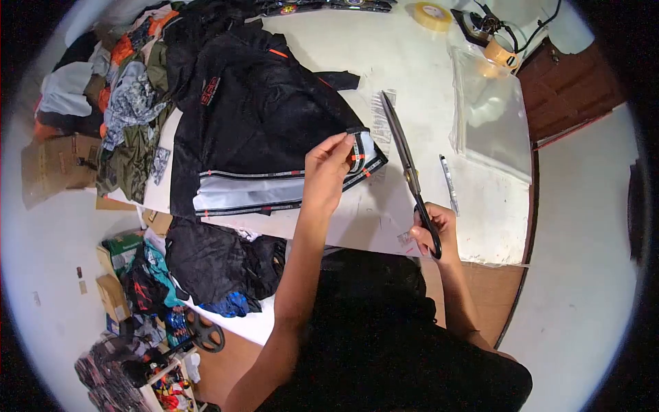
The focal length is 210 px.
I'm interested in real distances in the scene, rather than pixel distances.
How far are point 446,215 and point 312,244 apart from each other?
0.21 m

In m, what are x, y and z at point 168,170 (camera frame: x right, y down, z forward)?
(-0.463, -0.130, 0.502)

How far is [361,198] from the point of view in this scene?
1.443ft

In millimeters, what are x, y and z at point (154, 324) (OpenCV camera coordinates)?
(-1421, 943, 1174)

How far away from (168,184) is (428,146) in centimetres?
70.6

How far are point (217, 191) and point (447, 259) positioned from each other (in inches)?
19.29

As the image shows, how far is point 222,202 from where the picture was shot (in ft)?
1.52

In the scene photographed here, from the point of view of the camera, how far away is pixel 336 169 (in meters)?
0.29

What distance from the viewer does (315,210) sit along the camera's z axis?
0.30m

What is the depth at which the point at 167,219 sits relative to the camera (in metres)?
1.14

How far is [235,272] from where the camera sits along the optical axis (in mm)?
1148

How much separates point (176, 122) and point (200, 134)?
136 mm

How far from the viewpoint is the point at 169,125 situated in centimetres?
50.8

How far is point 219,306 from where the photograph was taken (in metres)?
1.14

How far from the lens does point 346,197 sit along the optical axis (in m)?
0.45

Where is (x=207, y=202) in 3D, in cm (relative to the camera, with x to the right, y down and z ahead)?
(-28.2, -2.8, 46.7)

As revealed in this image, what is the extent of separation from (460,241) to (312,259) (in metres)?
0.34

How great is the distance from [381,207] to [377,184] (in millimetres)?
49
